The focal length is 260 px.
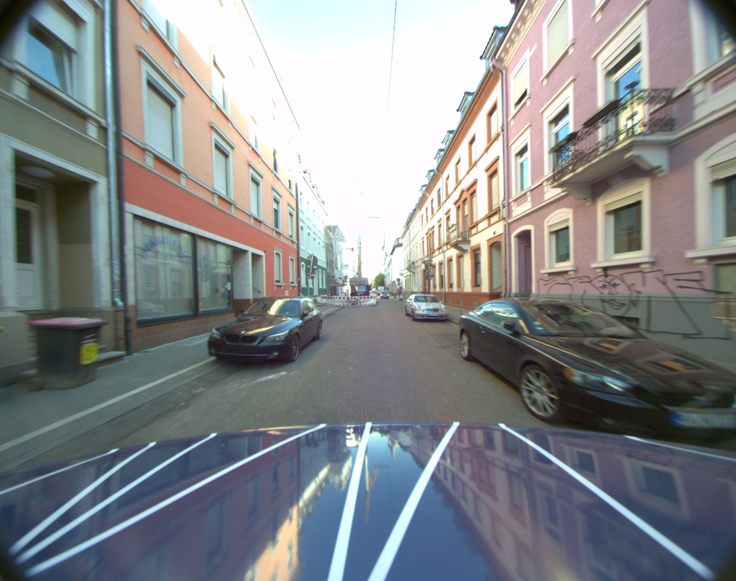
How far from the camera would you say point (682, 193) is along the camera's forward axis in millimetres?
5042

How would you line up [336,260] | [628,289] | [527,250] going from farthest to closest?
[336,260]
[527,250]
[628,289]

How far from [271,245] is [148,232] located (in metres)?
8.03

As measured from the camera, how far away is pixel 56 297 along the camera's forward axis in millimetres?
5439

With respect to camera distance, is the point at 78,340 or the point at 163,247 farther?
the point at 163,247

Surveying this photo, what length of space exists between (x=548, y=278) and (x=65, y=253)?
1303cm

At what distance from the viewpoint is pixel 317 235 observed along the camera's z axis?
1048 inches

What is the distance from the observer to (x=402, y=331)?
10.5 metres

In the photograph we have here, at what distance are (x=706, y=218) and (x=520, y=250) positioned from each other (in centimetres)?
645

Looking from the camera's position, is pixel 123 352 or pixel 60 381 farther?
pixel 123 352

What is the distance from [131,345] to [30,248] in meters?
2.63

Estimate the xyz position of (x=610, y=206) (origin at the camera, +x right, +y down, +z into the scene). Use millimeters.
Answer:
(6147, -2196, 6577)

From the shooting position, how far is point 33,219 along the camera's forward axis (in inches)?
207

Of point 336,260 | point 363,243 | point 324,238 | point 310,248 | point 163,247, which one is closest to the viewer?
point 163,247

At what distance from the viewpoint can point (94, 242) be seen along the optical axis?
5.40 metres

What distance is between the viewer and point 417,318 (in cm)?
1270

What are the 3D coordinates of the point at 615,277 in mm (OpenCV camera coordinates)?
(6215, -398, 6540)

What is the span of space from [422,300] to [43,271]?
14.5 meters

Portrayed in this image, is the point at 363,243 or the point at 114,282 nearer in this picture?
the point at 114,282

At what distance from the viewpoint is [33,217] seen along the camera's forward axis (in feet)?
17.3

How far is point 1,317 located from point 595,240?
12387 mm

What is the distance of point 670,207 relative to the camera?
5257 mm

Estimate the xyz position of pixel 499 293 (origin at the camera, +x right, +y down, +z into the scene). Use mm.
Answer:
(6758, 11, 13468)
